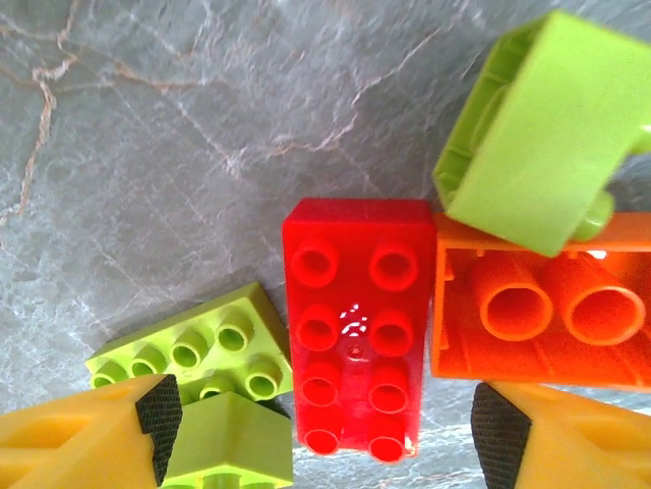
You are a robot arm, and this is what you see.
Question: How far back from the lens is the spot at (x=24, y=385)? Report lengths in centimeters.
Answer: ~14.8 centimeters

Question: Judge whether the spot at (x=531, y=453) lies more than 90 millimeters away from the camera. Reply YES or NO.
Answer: NO

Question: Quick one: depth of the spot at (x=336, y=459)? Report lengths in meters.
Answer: ~0.134 meters

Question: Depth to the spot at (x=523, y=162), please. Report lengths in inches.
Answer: ~2.4 inches

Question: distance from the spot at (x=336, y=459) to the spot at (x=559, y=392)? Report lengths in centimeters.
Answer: ~8.2 centimeters

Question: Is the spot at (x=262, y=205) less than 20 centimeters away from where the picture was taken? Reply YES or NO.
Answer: YES

